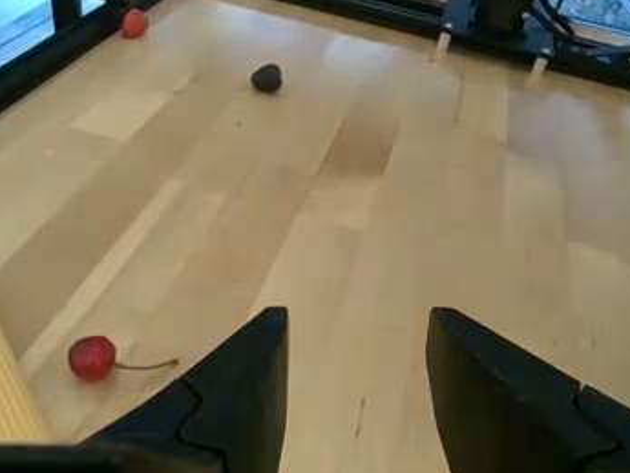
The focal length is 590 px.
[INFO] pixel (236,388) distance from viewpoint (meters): 0.074
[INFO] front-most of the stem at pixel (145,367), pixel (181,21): stem at pixel (145,367)
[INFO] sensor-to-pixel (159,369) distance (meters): 0.297
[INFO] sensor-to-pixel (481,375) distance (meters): 0.079
